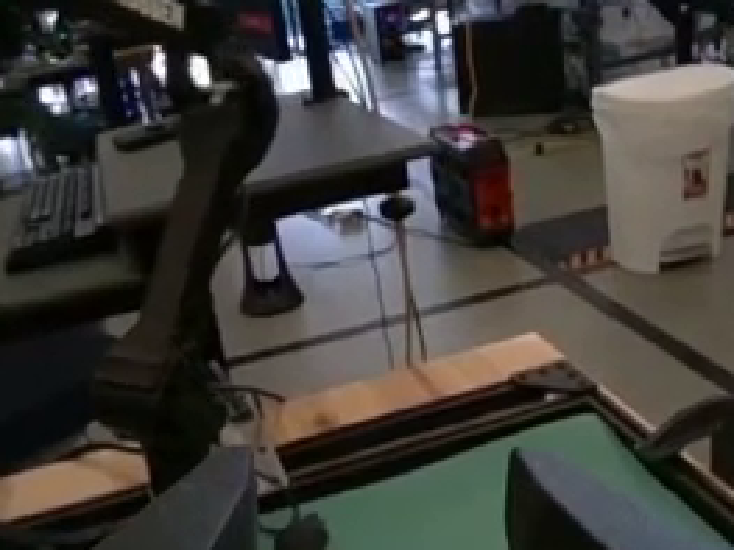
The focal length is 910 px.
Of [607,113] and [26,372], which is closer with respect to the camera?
[26,372]

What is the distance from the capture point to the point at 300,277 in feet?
11.70

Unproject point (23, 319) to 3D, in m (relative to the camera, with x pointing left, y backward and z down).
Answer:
(0.442, -1.138, 0.058)

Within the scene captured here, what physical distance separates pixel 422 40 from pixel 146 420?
17.629 feet

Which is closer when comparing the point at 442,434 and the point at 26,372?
the point at 442,434

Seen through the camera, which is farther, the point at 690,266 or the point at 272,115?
the point at 690,266

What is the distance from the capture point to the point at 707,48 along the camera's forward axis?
4.94 m

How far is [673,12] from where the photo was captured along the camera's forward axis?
15.641 feet

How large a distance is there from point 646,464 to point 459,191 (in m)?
2.92

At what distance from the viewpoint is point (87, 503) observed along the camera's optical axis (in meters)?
0.78

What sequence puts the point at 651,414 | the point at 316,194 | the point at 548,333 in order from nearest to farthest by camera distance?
1. the point at 316,194
2. the point at 651,414
3. the point at 548,333

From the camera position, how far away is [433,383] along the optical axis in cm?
90.1

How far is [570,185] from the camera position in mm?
4062

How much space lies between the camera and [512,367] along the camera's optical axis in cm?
90.8

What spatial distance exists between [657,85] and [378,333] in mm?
1221

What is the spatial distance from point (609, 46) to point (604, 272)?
2.58 m

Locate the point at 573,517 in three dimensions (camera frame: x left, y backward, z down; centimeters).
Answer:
(-2.0, -8.8, 2.4)

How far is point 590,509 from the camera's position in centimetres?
8.7

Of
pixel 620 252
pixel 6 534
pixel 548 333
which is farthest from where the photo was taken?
pixel 620 252

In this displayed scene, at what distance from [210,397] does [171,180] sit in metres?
0.65

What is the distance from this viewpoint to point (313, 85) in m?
1.61

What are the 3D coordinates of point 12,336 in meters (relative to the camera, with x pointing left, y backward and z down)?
(0.462, -1.148, 0.080)

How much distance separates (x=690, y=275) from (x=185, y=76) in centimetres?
262.2
